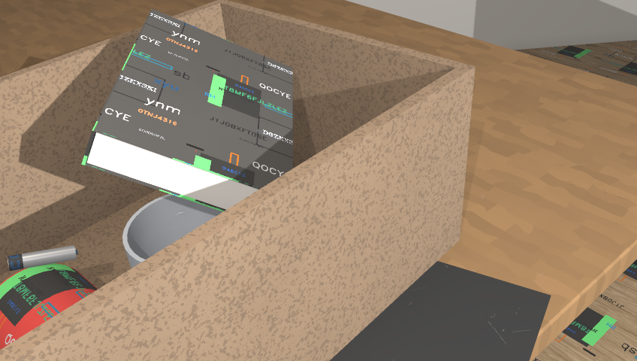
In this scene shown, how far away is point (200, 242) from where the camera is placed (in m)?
0.31

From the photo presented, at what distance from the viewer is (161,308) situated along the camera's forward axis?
301 millimetres

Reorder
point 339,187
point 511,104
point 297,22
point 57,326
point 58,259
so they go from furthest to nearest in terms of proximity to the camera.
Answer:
1. point 511,104
2. point 297,22
3. point 58,259
4. point 339,187
5. point 57,326

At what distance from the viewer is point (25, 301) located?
1.315 feet

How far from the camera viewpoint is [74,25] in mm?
1114

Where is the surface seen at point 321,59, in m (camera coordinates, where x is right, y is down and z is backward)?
(0.003, -0.110, -0.555)

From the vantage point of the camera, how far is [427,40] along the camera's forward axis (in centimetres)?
94.8

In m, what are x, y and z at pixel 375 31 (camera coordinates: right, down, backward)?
(0.094, -0.243, -0.993)

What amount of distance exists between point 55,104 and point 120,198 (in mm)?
123

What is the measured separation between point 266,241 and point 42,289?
17.3cm

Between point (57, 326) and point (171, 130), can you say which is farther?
point (171, 130)

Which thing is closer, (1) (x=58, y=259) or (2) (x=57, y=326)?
(2) (x=57, y=326)

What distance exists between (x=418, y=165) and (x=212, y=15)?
29.7 cm

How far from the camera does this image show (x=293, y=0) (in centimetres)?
115.5

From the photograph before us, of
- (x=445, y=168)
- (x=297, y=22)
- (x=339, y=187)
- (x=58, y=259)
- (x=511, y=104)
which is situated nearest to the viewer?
(x=339, y=187)

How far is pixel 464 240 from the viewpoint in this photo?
55.3 centimetres

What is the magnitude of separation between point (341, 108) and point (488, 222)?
0.17 meters

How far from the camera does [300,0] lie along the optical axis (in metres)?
1.15

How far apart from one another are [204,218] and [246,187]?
0.249 feet

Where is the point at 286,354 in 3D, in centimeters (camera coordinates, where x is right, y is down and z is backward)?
(-2.1, 11.5, -40.3)

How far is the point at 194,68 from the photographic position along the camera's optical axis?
0.47 m

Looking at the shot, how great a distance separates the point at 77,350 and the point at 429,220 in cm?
29.9

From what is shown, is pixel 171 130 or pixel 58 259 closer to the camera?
pixel 171 130
